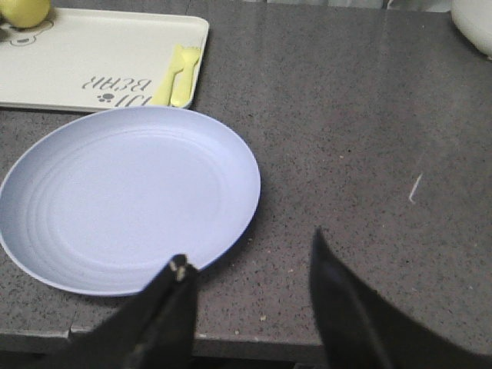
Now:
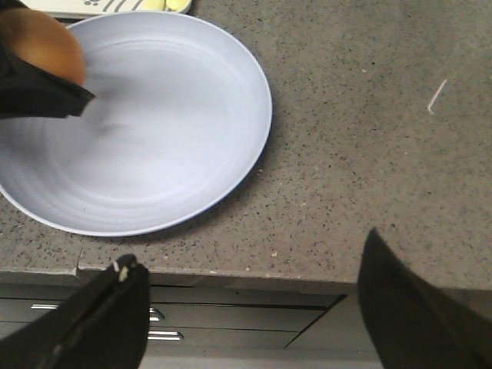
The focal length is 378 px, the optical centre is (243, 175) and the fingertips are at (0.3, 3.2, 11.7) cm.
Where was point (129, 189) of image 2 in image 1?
[125, 256]
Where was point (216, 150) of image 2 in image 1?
[209, 221]
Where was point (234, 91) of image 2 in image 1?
[227, 171]
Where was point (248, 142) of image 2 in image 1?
[238, 214]
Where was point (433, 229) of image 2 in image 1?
[414, 295]
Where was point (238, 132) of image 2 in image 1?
[230, 205]
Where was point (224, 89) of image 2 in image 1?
[218, 170]
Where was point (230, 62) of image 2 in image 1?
[224, 147]
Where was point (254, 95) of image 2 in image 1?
[245, 174]
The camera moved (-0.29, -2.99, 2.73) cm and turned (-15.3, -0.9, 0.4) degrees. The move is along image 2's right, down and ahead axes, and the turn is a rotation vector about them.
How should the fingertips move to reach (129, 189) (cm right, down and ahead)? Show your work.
Match in image 1: (125, 256)
Lens distortion: small
With the camera's turn undone = (125, 256) rotated by (15.3, 0.9, -0.4) degrees = (134, 154)
Shift in y = 154 - 189 = -35 px
Pixels from centre = 154 - 175 = -21 px
Depth = (focal length * move down - pixels from centre * move ahead) / shift = (378 * (-2.99) - (-21) * 2.73) / (-35) = (-1130.22 - (-57.33)) / (-35) = -1072.89 / (-35) = 30.7 cm
Right of the camera = (x - centre x) * depth / focal length = (129 - 243) * 30.7 / 378 = -9.3 cm
Down from the camera = (y - centre y) * depth / focal length = (189 - 175) * 30.7 / 378 = 1.1 cm
From the fingertips = (right, down, depth) - fingertips = (-9.3, 1.1, 30.7) - (0.3, 3.2, 11.7) = (-9.6, -2.1, 19.0) cm
If I closed now, would that point be between the fingertips? no
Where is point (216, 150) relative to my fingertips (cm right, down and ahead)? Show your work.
Match in image 1: (209, 221)
Lens distortion: small
With the camera's turn undone = (209, 221) rotated by (15.3, 0.9, -0.4) degrees = (215, 120)
Shift in y = 120 - 150 = -30 px
Pixels from centre = 120 - 175 = -55 px
Depth = (focal length * move down - pixels from centre * move ahead) / shift = (378 * (-2.99) - (-55) * 2.73) / (-30) = (-1130.22 - (-150.15)) / (-30) = -980.07 / (-30) = 32.7 cm
Right of the camera = (x - centre x) * depth / focal length = (216 - 243) * 32.7 / 378 = -2.3 cm
Down from the camera = (y - centre y) * depth / focal length = (150 - 175) * 32.7 / 378 = -2.2 cm
From the fingertips = (right, down, depth) - fingertips = (-2.3, -2.2, 32.7) - (0.3, 3.2, 11.7) = (-2.6, -5.4, 21.0) cm
If I closed now, would that point be between the fingertips? no
